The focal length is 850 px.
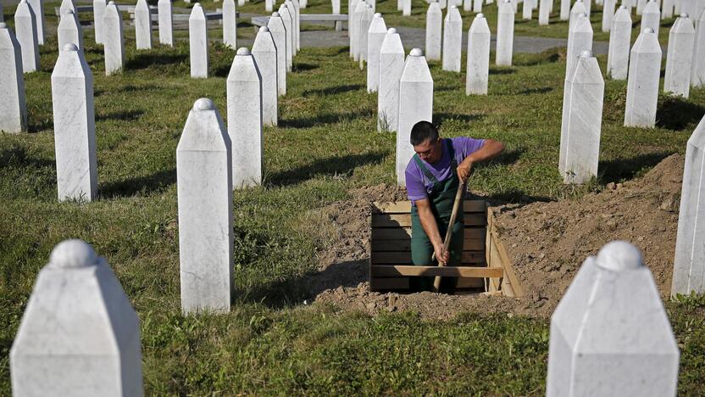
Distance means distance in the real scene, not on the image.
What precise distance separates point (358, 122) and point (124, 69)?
5.62 metres

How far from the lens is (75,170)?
282 inches

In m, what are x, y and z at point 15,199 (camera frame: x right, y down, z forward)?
(-2.82, 0.01, 7.12)

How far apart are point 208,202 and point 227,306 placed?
64cm

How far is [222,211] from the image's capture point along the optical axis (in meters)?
4.70

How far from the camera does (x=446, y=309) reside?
5.00 metres

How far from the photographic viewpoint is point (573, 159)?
7.70 metres

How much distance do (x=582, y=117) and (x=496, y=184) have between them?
0.96m

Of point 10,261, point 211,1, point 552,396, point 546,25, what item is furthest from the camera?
point 211,1

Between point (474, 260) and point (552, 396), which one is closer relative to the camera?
point (552, 396)

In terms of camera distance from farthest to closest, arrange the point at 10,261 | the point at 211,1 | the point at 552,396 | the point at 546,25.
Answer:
1. the point at 211,1
2. the point at 546,25
3. the point at 10,261
4. the point at 552,396

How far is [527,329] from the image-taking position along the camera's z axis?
15.1ft

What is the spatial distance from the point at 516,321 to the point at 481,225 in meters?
2.67

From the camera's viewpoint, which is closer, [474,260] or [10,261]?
[10,261]

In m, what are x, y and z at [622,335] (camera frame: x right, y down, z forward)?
(0.71, 0.36, 2.23)

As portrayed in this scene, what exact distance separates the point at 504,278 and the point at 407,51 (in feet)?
44.0

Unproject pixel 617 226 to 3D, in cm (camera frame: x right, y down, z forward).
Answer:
(194, 21, 624)

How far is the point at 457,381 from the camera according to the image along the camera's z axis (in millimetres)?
4055

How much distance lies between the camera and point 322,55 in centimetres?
1875

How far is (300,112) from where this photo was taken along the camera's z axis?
11.2m

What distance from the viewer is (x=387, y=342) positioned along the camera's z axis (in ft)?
14.6

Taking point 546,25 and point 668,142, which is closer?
point 668,142

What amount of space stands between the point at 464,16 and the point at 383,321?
72.2 feet
